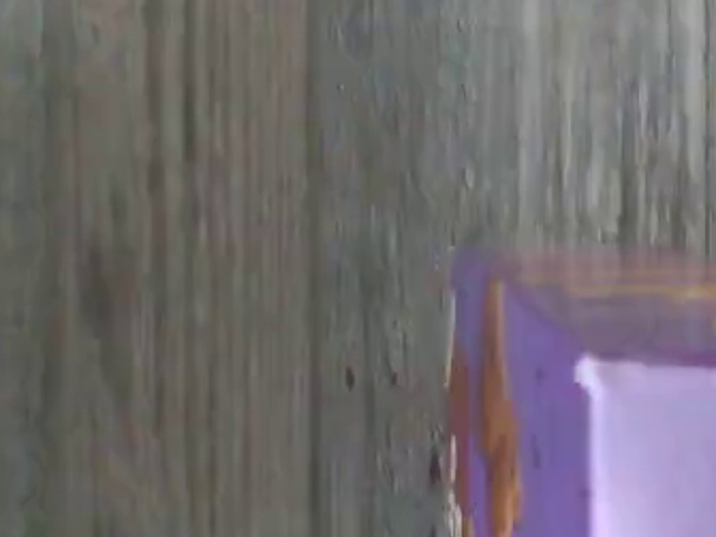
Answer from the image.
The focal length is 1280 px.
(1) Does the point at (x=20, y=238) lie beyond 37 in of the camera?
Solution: No.
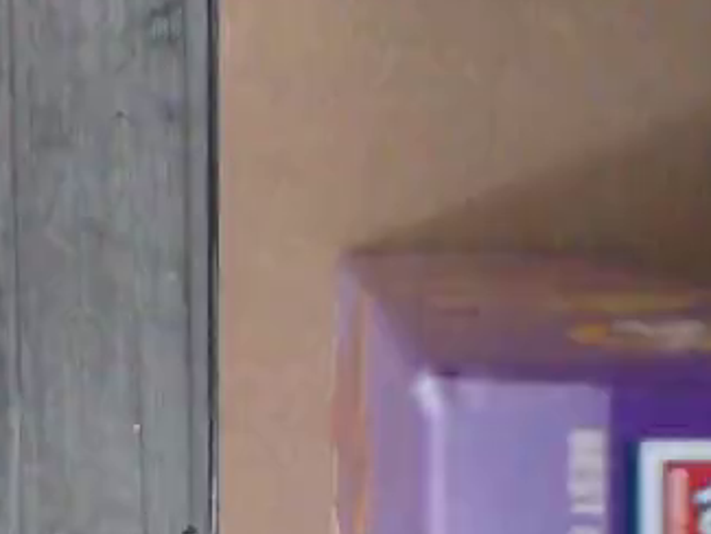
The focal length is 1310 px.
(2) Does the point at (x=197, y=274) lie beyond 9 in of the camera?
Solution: Yes.
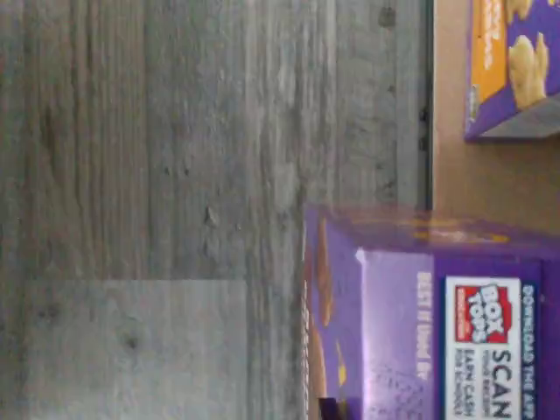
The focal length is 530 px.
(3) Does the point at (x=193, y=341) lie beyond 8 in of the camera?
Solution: Yes.
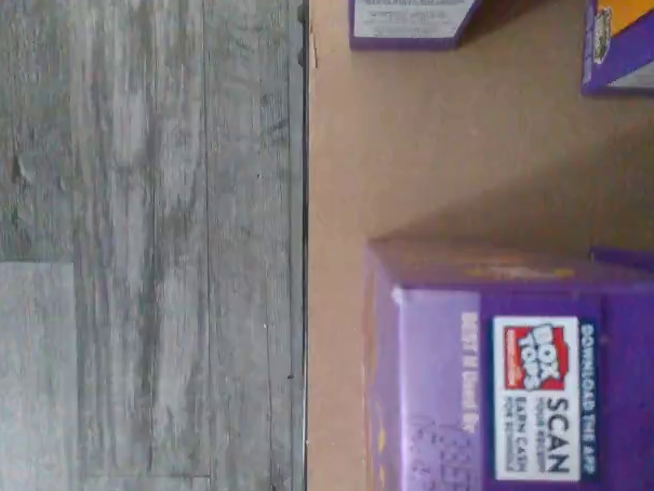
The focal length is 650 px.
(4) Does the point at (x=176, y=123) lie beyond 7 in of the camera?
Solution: Yes.
